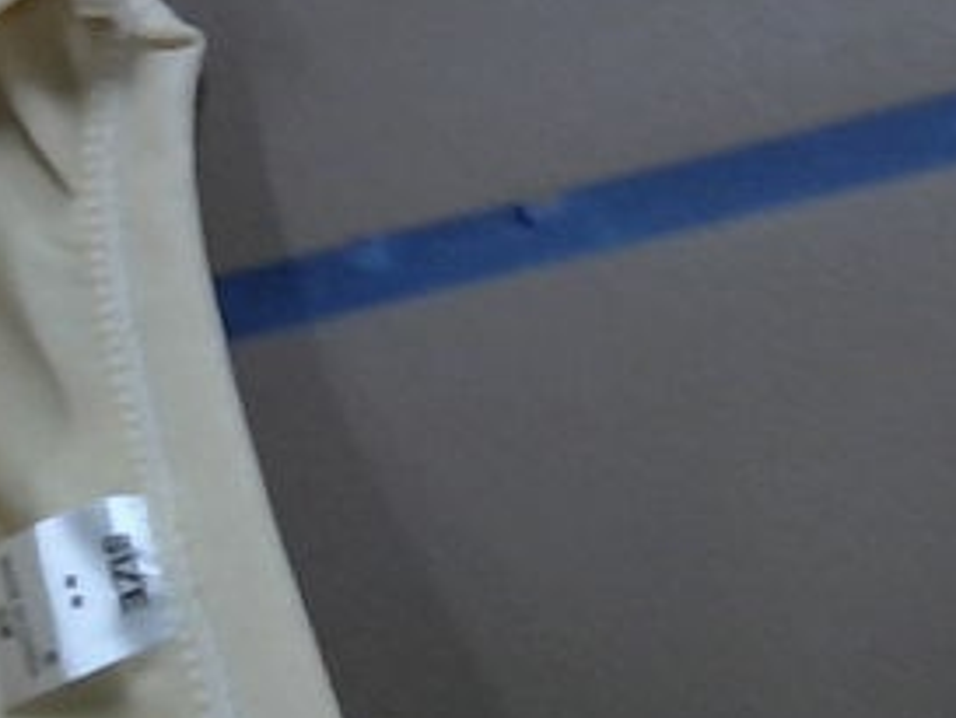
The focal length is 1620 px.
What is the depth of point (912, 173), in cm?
21.3
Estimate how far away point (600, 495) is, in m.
0.209
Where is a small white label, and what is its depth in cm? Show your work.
Pixel: (78, 597)
Edges: (45, 519), (99, 671)
Size in the image = √((99 - 45)² + (671 - 519)²) = 161 px
Real size ≈ 1.9 cm
Depth = focal length × real size / size in the image = 1620 × 1.9 / 161 = 19.1 cm
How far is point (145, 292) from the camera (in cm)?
19.6
